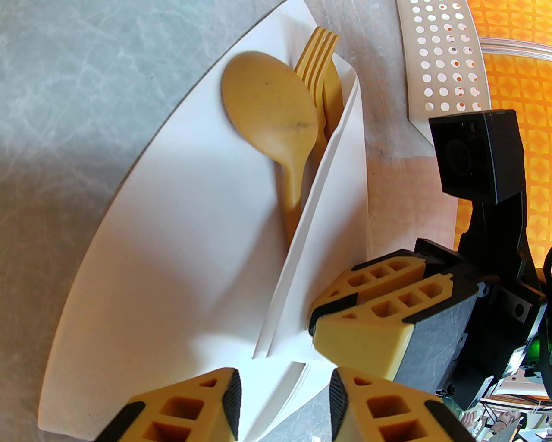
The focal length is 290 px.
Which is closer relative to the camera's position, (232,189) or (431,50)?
(232,189)

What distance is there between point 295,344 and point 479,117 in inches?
4.97

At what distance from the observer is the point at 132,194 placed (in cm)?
7.2

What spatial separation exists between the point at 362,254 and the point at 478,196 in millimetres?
73

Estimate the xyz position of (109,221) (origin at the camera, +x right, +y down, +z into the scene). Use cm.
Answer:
(-4.5, -0.2, 6.8)

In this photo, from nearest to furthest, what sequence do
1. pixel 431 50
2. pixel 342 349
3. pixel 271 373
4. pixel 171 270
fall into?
pixel 171 270, pixel 342 349, pixel 271 373, pixel 431 50

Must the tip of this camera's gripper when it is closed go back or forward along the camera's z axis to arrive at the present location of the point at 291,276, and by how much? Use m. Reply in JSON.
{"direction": "forward", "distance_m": 0.020}

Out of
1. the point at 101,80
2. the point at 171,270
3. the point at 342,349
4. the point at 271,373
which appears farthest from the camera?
the point at 271,373

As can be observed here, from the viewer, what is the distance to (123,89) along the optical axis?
64 mm

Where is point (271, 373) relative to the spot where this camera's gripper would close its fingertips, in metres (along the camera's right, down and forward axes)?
(0.002, 0.024, 0.037)

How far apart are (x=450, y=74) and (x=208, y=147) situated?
23.3cm

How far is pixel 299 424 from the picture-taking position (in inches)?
6.33

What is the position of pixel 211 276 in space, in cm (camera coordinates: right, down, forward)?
(-2.2, 1.6, 9.6)

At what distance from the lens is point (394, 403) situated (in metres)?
0.066

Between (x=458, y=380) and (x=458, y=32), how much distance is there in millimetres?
278

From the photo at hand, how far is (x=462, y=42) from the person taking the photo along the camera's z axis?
0.174 metres

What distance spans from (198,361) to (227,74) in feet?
0.331

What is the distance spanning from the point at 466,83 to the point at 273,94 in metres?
0.205

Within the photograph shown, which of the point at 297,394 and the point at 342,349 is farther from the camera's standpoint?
the point at 297,394

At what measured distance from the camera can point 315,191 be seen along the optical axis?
117 millimetres

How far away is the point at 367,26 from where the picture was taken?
0.165 metres

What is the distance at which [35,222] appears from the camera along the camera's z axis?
51 millimetres

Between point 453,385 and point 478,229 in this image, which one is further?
point 478,229

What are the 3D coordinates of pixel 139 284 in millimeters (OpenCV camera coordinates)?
(-40, 16, 77)

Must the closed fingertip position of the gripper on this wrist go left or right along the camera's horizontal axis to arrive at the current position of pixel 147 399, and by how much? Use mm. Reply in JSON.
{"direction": "left", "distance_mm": 30}

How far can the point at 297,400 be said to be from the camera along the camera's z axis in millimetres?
146

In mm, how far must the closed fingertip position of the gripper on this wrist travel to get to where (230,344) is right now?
20
